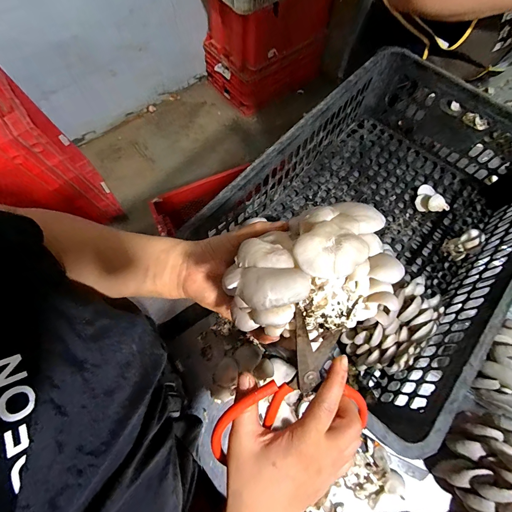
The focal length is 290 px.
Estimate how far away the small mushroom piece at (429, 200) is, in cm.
61.0
